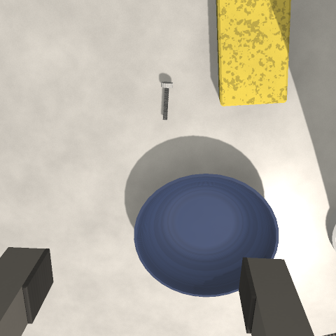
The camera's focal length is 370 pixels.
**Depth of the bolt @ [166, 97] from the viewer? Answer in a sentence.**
The depth is 14.8 inches.

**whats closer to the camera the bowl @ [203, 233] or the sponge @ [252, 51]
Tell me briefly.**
Looks like the sponge.

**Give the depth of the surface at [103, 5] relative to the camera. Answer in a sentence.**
Its depth is about 13.9 inches.

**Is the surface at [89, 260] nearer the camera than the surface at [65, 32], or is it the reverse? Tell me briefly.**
Looks like the surface at [65, 32].

